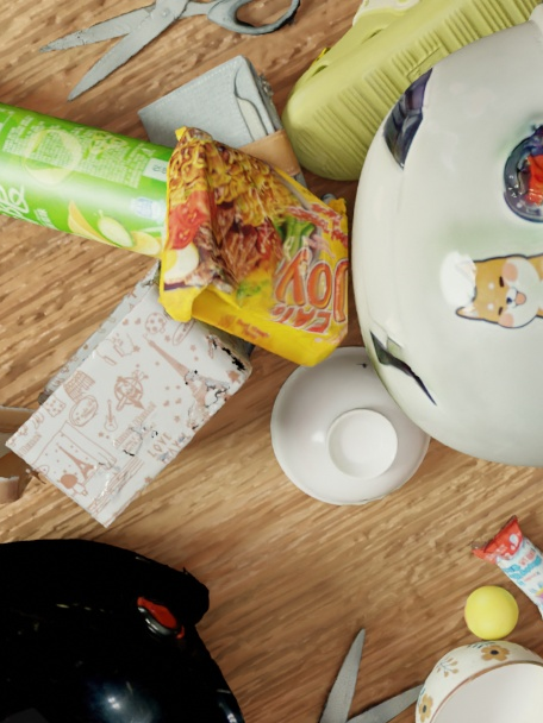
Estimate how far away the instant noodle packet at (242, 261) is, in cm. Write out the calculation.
Opposite edges: (183, 128), (317, 362)
Actual size across the view ~ 15.5 cm
Size in pixels = sqrt((317 - 183)**2 + (362 - 128)**2) = 270 px
Focal length ~ 1090 px
Depth = focal length * actual size / size in pixels = 1090 * 15.5 / 270 = 62.6 cm
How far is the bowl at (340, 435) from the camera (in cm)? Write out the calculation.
Opposite edges: (296, 369), (389, 494)
Actual size across the view ~ 10.9 cm
Size in pixels = sqrt((389 - 296)**2 + (494 - 369)**2) = 156 px
Depth = focal length * actual size / size in pixels = 1090 * 10.9 / 156 = 76.2 cm
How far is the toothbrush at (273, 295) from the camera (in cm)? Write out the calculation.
Opposite edges: (340, 197), (268, 352)
Actual size across the view ~ 11.9 cm
Size in pixels = sqrt((340 - 268)**2 + (352 - 197)**2) = 171 px
Depth = focal length * actual size / size in pixels = 1090 * 11.9 / 171 = 75.9 cm
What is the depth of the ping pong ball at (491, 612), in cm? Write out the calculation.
Opposite edges: (490, 584), (490, 640)
Actual size across the view ~ 4.2 cm
Size in pixels = 640 - 584 = 56 px
Depth = focal length * actual size / size in pixels = 1090 * 4.2 / 56 = 81.8 cm
